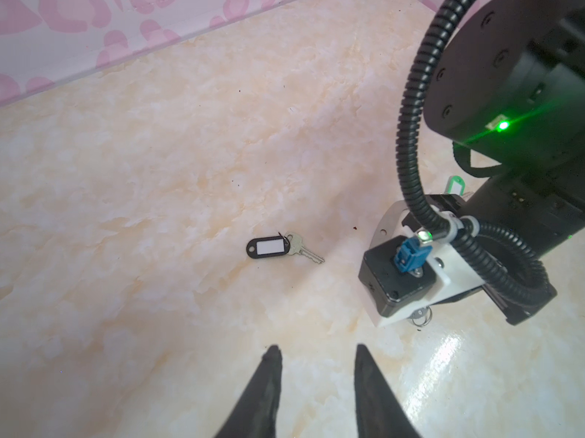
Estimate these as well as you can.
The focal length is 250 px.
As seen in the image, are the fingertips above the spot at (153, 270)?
No.
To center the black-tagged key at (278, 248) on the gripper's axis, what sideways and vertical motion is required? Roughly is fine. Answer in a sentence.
The sideways and vertical offset from the gripper's axis to the black-tagged key at (278, 248) is 0.04 m left and 0.07 m down.
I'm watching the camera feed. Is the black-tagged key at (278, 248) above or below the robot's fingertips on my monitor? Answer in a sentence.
In the picture, the black-tagged key at (278, 248) is above the robot's fingertips.
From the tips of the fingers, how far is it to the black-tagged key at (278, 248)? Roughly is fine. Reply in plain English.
Straight-line range from the fingertips to the black-tagged key at (278, 248): 0.19 m.
